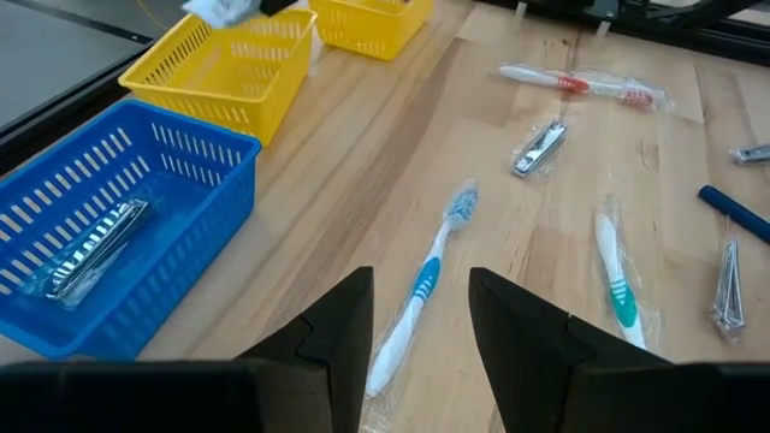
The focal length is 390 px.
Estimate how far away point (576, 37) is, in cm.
48.6
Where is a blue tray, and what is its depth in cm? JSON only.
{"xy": [146, 154], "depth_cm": 28.2}
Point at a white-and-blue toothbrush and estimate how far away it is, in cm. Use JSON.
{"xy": [461, 208], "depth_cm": 28.6}
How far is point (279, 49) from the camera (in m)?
0.39
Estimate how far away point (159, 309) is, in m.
0.22
